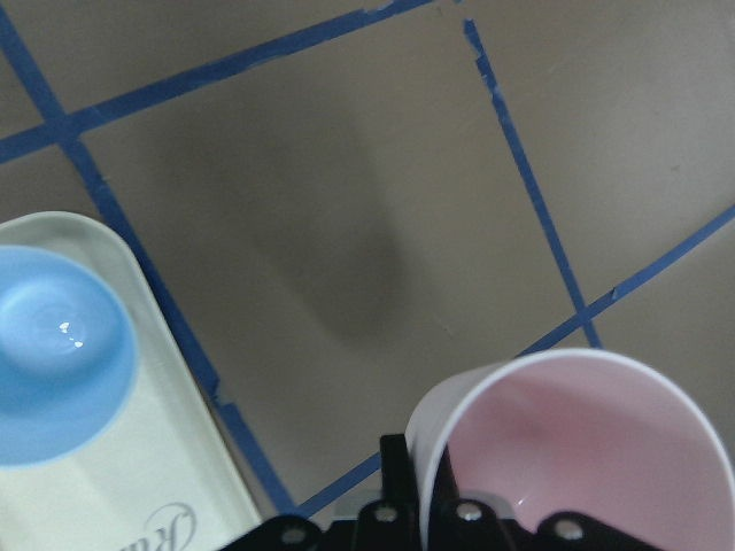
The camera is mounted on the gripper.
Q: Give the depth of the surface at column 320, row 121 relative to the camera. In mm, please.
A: 303 mm
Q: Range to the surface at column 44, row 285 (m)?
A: 0.250 m
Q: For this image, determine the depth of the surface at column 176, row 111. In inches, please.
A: 10.8 in
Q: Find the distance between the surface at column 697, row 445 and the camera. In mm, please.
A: 156 mm
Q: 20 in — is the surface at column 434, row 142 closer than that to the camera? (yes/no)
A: Yes
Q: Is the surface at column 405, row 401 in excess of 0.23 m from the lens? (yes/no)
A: Yes
